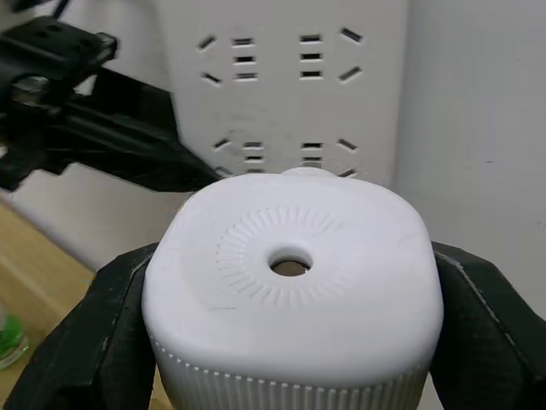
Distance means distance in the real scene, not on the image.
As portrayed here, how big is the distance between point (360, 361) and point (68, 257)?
46.5 cm

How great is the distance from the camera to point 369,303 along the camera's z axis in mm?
71

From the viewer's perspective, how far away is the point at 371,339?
6.6 centimetres

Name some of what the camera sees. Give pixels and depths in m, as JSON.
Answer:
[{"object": "mosquito repellent heater", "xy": [291, 306], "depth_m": 0.070}]

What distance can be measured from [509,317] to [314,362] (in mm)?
31

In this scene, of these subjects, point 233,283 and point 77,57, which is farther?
point 77,57

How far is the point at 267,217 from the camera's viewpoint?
0.090 m

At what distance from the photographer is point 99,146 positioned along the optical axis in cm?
15.9

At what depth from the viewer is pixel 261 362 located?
0.063 meters

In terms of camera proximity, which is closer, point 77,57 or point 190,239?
point 190,239

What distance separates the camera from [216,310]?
0.226 ft

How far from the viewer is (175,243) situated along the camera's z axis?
0.082 meters

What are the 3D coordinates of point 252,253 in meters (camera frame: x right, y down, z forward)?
(-0.004, 0.010, 0.081)

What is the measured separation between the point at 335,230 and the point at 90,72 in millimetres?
136

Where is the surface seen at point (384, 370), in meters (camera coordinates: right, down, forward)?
(0.017, 0.025, 0.064)

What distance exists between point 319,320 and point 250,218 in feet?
0.096

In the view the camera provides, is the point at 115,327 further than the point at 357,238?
No

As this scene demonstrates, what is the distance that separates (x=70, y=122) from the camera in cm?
15.7
